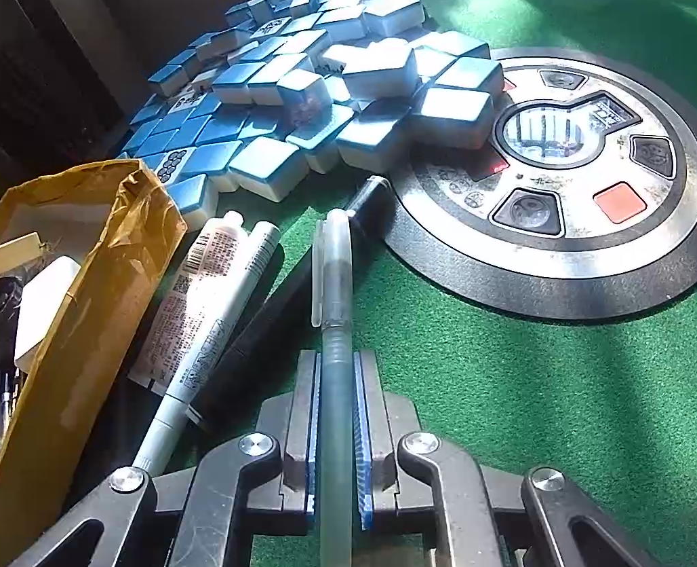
Where along the depth axis is the surface at column 116, row 212, counting from the camera? No need to be exact.
Answer: About 7 in.
Tell me if the surface at column 281, row 51 is nearer to the camera than 5 in. (yes/no)
Answer: No.
If I'm looking through this camera, how far away is the surface at column 64, row 212? No need to be exact.
Answer: About 10 in.
Report the depth value at the surface at column 325, row 100. No need to be exact.
Answer: About 10 in.
Find the depth of the surface at column 485, row 485. No need to be exact.
Answer: About 3 in.
